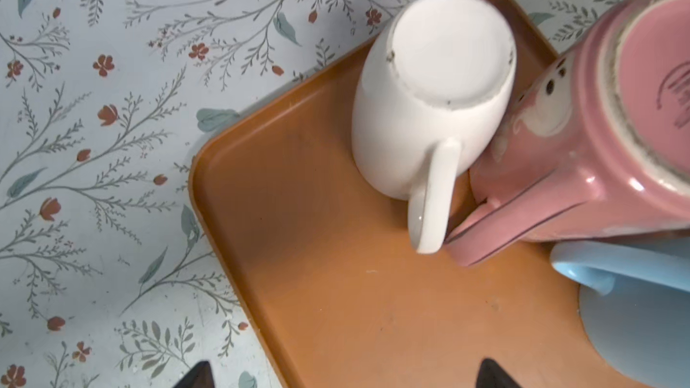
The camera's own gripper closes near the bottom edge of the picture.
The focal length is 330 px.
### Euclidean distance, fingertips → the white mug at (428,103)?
9.8 centimetres

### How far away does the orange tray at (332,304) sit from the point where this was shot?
21.4 centimetres

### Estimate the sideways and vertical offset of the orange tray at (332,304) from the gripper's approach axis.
Left by 0.6 centimetres, then down by 7.0 centimetres

